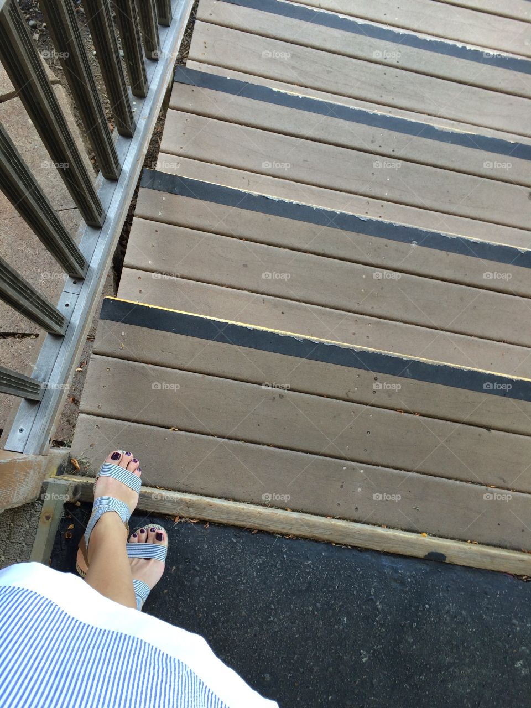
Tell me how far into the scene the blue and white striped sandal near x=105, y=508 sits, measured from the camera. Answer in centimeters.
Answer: ~108.3 cm
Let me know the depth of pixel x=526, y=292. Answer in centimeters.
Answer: ~146.9 cm
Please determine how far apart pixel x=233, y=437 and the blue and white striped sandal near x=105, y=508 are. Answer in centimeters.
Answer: ~28.7 cm
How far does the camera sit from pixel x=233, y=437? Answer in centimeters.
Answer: ~120.4 cm
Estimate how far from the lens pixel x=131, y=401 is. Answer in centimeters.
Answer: ~119.8 cm
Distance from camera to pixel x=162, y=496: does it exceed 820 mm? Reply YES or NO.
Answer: YES
